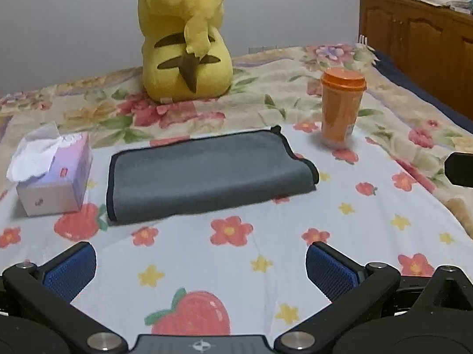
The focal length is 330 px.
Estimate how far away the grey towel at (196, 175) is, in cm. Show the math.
Actual span ≈ 29.4 cm
Edges: (107, 189), (305, 159)
Span in the image = √((305 - 107)² + (189 - 159)²) = 200 px
Depth = focal length · actual span / span in the image = 330 · 29.4 / 200 = 48.5 cm
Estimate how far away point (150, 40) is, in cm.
78.0
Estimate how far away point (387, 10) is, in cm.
147.0
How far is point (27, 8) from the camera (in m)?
1.397
